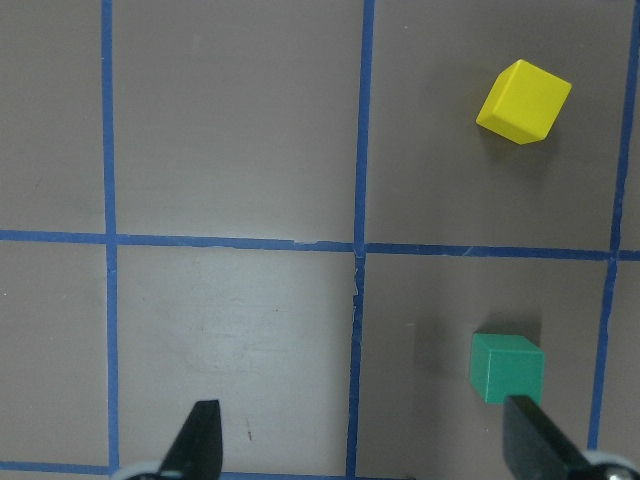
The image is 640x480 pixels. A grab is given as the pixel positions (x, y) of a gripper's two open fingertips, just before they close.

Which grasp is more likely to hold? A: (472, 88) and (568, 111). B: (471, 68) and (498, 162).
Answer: A

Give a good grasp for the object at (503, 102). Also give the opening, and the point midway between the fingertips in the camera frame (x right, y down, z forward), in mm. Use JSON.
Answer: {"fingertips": [[478, 87], [557, 123]], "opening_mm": 77, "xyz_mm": [172, -120, 409]}

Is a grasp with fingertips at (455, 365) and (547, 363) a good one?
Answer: Yes

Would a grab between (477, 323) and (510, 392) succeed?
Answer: Yes

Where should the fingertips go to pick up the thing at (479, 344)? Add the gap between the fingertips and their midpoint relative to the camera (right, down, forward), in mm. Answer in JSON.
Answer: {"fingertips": [[480, 323], [516, 394]], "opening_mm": 77, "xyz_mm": [164, 110, 433]}

